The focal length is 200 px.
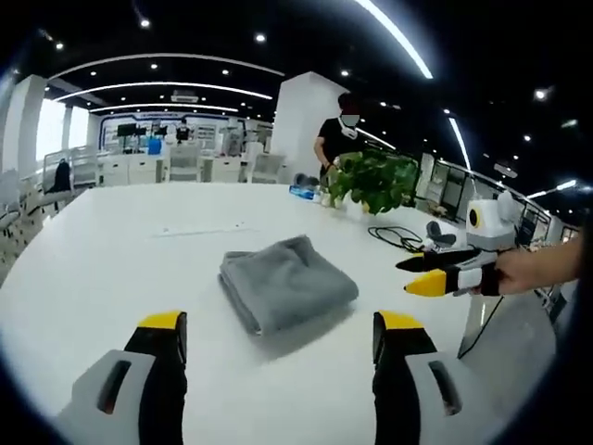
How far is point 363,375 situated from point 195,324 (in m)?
0.23

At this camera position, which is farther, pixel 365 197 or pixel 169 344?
pixel 365 197

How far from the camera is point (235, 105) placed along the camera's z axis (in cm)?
508.3

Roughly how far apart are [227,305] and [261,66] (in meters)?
4.50

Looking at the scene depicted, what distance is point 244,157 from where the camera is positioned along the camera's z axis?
3131mm

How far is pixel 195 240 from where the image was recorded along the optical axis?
418 millimetres

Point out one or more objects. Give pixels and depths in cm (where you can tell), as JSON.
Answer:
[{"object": "black shirt", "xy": [339, 137], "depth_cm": 162.4}, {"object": "leafy green plant", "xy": [375, 179], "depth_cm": 69.2}, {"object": "white worktop", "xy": [111, 250]}, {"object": "grey towel", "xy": [285, 282], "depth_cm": 27.4}, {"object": "black cable", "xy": [400, 237]}]

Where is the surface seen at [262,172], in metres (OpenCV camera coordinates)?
(-0.409, -0.806, 2.934)

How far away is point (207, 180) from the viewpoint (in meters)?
2.60

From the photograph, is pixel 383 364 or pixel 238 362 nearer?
pixel 383 364

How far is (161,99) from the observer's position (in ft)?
13.42

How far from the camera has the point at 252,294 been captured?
244mm

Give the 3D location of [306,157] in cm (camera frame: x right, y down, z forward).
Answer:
(29.6, -119.2, 328.9)

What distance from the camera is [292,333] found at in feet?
0.77

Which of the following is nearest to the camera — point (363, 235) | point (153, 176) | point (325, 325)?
point (325, 325)

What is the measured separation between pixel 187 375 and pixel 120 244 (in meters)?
0.34

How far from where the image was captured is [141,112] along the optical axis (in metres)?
3.93

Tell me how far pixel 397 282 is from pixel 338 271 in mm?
189
